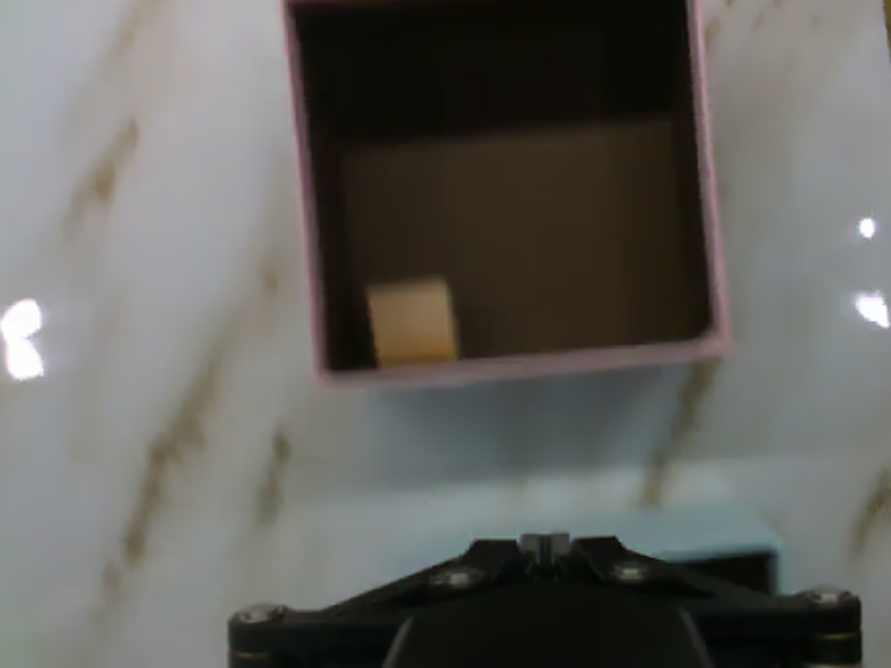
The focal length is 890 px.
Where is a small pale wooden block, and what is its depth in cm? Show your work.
Location: (409, 304)
Endpoints: (372, 327), (455, 317)
Size in pixels = sqrt((455 - 372)^2 + (327 - 317)^2) = 84 px
Actual size ≈ 3.2 cm
Depth = focal length * actual size / size in pixels = 890 * 3.2 / 84 = 33.9 cm
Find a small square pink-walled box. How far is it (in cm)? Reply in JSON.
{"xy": [501, 103], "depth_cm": 37.2}
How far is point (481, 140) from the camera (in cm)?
37.2
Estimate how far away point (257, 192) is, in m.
0.372
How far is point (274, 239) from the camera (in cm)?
37.2
